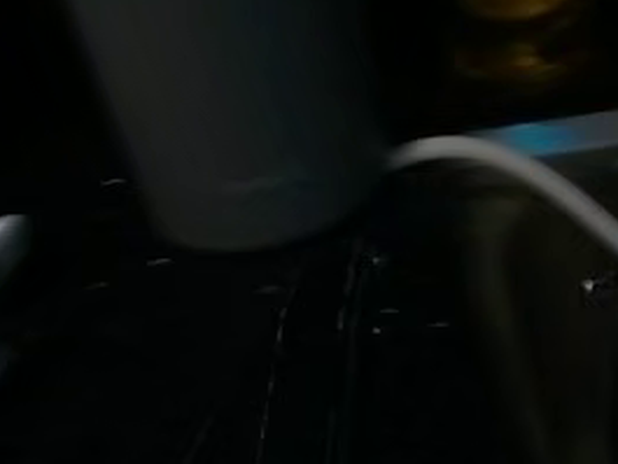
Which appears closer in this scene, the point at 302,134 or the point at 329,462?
the point at 329,462

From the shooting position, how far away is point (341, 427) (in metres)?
0.074

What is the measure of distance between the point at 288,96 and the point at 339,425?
11.45 inches

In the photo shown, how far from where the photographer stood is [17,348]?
351mm

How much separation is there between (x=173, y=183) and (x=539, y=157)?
0.603 ft

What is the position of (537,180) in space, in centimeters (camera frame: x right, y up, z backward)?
(10.5, 2.4, -42.8)

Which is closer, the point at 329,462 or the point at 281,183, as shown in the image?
the point at 329,462

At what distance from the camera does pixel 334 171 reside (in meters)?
0.382

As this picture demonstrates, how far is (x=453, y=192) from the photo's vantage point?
0.426 m

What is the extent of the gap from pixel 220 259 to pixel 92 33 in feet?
0.335

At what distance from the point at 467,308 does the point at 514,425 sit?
0.057 m

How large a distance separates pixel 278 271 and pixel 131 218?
0.087 meters

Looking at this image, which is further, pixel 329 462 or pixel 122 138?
pixel 122 138

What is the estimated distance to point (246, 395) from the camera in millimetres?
82

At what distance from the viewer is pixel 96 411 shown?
324 millimetres

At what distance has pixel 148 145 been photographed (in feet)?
1.231

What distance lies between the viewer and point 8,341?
35.2cm

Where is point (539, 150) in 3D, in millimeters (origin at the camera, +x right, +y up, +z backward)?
(114, 40, -458)

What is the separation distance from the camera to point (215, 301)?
36.5 centimetres

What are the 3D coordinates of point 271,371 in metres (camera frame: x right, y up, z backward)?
(-0.003, -0.012, -0.083)

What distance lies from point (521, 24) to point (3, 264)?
281mm
